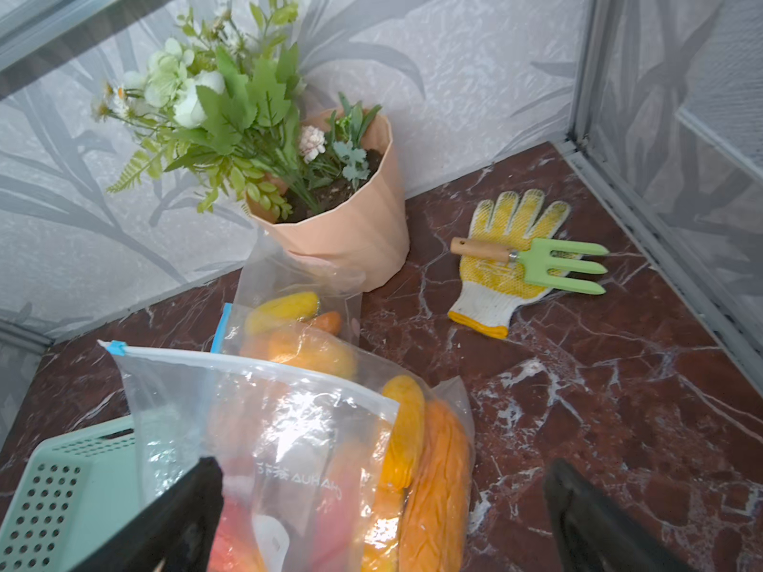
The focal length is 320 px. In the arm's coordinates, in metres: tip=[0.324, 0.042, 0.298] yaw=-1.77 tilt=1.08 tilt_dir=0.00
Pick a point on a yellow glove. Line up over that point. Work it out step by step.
Yellow glove: at (501, 276)
Going straight down, the gripper lands at: (478, 502)
Gap right in the image ~ 0.068 m
Gap up in the image ~ 0.241 m
Image right, in the arm's axes = (cos(yaw), sin(yaw)) = (cos(-1.77), sin(-1.77)) = (-0.198, -0.980)
Image up, in the arm's axes = (-sin(yaw), cos(yaw)) = (0.980, -0.198)
Move = gap right * image right + gap up * image up = 0.068 * (-0.198, -0.980) + 0.241 * (0.980, -0.198) = (0.223, -0.114) m
New position = tip + move = (0.324, 0.042) + (0.223, -0.114) = (0.547, -0.072) m
Length of the move = sqrt(0.223**2 + (-0.114)**2) = 0.250 m
Lined up before the move (within 0.02 m)? 0.250 >= 0.02, so no
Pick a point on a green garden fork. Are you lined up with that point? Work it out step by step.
Green garden fork: at (561, 264)
Going straight down, the gripper lands at: (478, 502)
Gap right in the image ~ 0.142 m
Gap up in the image ~ 0.241 m
Image right, in the arm's axes = (cos(yaw), sin(yaw)) = (cos(-1.77), sin(-1.77)) = (-0.198, -0.980)
Image up, in the arm's axes = (-sin(yaw), cos(yaw)) = (0.980, -0.198)
Move = gap right * image right + gap up * image up = 0.142 * (-0.198, -0.980) + 0.241 * (0.980, -0.198) = (0.208, -0.187) m
New position = tip + move = (0.324, 0.042) + (0.208, -0.187) = (0.532, -0.145) m
Length of the move = sqrt(0.208**2 + (-0.187)**2) = 0.280 m
Lined up (within 0.02 m)? 0.280 >= 0.02, so no
